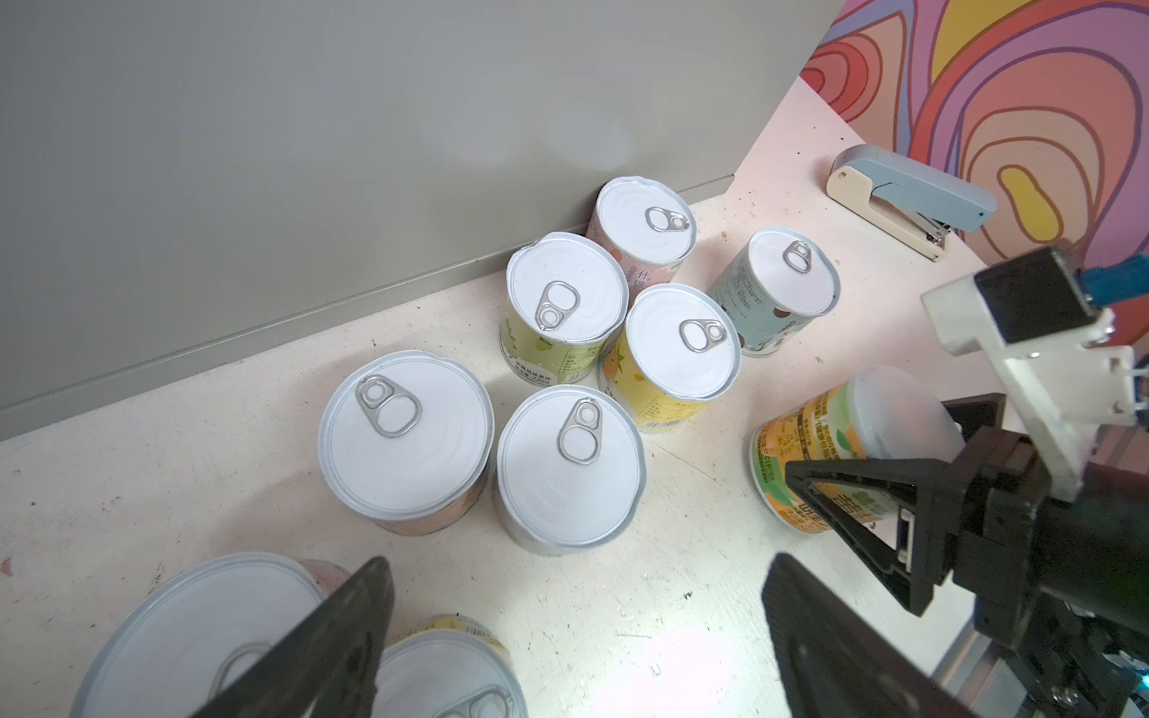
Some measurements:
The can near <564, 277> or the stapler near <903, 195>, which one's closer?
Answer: The can.
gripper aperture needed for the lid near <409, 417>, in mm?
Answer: Approximately 74 mm.
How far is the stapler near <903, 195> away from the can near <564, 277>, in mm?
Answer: Approximately 404 mm.
